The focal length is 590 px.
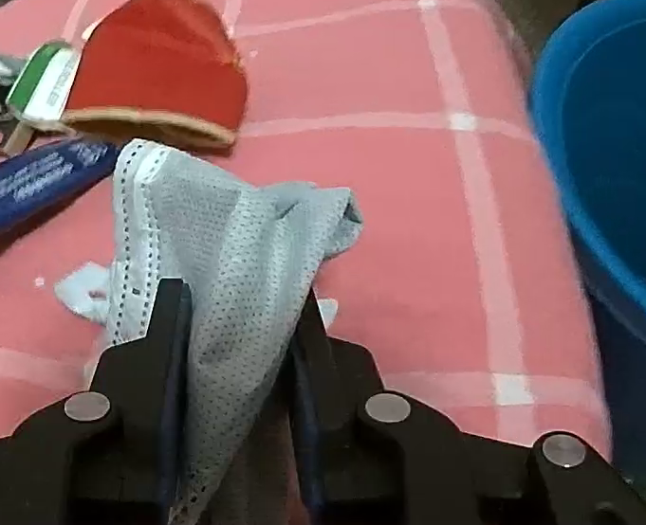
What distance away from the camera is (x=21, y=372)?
0.15m

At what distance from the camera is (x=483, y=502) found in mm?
75

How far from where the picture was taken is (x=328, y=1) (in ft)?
0.92

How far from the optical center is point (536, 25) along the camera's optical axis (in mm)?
993

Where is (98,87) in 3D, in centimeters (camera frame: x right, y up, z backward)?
(-7.8, 6.0, -18.6)

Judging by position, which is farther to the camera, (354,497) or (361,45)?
(361,45)

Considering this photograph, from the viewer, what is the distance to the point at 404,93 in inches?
8.38

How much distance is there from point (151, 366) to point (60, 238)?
11.4 cm

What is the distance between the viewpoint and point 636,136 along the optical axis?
1.151 ft

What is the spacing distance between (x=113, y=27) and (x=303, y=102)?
8.5 centimetres

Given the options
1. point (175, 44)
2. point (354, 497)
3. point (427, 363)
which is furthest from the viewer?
point (175, 44)

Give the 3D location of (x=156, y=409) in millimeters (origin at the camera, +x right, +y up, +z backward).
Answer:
(-23, -22, -81)

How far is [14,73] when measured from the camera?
0.22m

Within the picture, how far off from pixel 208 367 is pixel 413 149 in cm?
11.7

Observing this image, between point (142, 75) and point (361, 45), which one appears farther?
point (361, 45)

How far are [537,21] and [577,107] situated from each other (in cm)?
85.1

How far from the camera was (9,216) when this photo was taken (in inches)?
6.88

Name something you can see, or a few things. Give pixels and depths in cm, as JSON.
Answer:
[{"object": "pink checked desk", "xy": [417, 81], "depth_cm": 21.7}, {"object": "grey face mask", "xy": [228, 262], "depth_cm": 10.7}]
